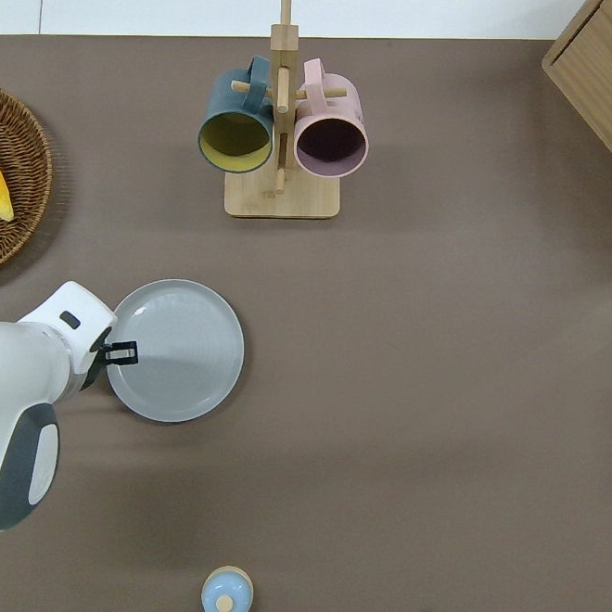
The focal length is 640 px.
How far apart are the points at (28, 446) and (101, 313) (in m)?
0.154
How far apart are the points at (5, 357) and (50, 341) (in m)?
0.089
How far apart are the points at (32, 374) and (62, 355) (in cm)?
6.2
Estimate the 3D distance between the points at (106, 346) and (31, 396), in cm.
18.3
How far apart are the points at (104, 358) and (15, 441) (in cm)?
20.2
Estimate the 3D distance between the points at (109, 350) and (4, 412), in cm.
22.5
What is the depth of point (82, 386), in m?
0.700
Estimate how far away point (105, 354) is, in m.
0.734
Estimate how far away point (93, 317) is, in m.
0.646
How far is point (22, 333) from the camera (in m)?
0.565
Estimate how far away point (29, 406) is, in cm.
55.3
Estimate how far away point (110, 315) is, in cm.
65.3
